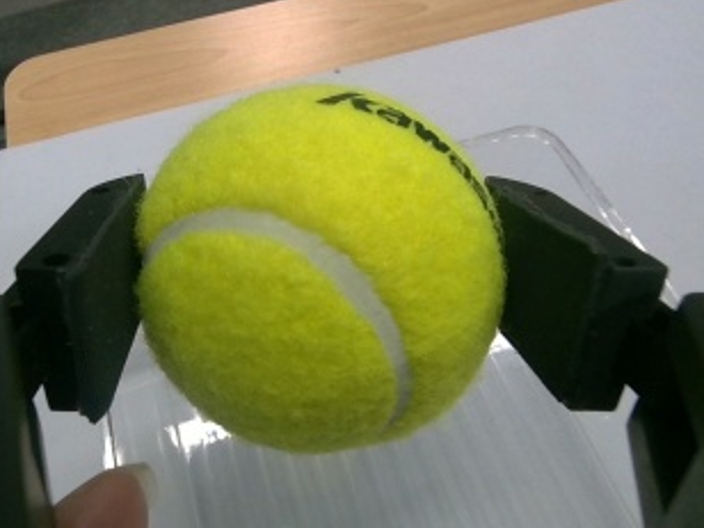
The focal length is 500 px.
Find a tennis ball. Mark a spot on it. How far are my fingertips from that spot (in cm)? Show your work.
Where the fingertips would meet: at (303, 232), depth ≈ 10.8 cm
Tennis ball: at (318, 286), depth ≈ 7.7 cm
Ahead = object depth - fingertip depth = 7.7 - 10.8 = -3.1 cm
Right of the fingertips ≈ 0.1 cm
Down from the fingertips ≈ 1.0 cm
Total distance = √(ahead² + right² + down²) = √((-3.1)² + 0.1² + 1.0²) = 3.3 cm
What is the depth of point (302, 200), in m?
0.077
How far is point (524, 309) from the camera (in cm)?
9.4
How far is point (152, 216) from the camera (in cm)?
9.3
